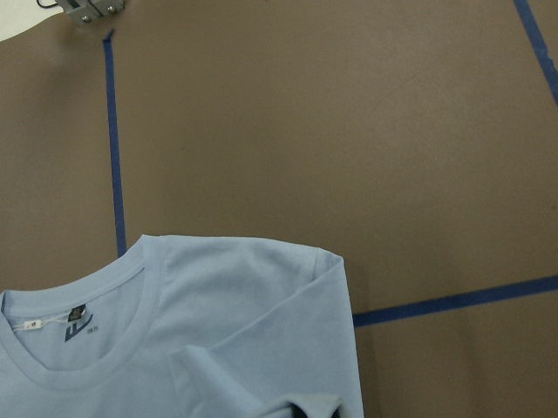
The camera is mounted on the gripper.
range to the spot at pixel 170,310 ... 13.9 in.
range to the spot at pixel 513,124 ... 12.6 in.
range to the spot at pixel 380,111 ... 13.8 in.
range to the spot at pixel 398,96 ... 13.8 in.
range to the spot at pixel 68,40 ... 18.5 in.
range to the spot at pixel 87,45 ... 18.1 in.
